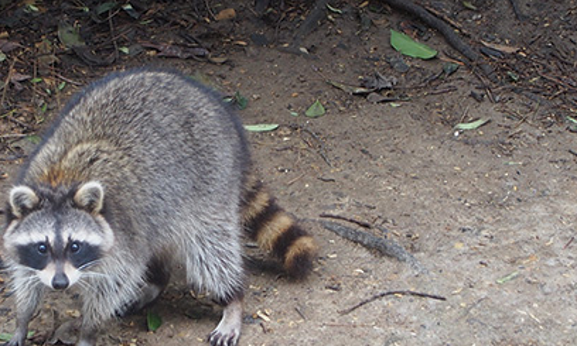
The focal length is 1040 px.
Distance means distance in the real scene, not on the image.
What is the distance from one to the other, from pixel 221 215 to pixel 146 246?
1.03 ft

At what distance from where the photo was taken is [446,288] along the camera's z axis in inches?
152

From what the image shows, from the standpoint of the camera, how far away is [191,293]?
4.23 m

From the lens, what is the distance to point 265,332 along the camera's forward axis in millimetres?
3771

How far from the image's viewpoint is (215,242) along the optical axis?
3909mm

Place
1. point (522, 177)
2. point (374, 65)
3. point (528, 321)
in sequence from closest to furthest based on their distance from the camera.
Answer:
point (528, 321)
point (522, 177)
point (374, 65)

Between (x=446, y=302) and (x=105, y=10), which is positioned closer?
(x=446, y=302)

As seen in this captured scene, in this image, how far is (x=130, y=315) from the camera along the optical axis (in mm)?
3991

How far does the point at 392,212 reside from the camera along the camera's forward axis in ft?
14.3

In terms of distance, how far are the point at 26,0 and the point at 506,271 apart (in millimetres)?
3030

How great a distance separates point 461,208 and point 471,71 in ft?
4.00

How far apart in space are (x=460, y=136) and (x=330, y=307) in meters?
1.40

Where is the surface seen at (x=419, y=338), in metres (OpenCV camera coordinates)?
(0.44, 0.56, 3.63)

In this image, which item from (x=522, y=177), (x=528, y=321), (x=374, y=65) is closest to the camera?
(x=528, y=321)

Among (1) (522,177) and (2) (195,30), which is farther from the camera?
(2) (195,30)

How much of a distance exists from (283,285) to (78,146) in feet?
3.12

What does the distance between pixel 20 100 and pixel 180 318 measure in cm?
157

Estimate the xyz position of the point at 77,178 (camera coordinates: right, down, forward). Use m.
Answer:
(-0.77, 0.02, 3.77)

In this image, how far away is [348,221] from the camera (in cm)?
429

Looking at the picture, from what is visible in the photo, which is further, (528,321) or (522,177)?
(522,177)

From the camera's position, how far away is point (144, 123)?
3947mm

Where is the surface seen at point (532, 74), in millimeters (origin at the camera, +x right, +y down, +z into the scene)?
(1240, -506, 5329)

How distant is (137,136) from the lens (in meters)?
3.91
